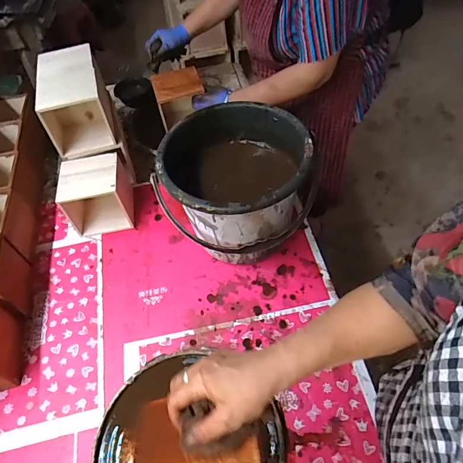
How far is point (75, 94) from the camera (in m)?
0.786
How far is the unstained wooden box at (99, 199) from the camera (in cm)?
84.3
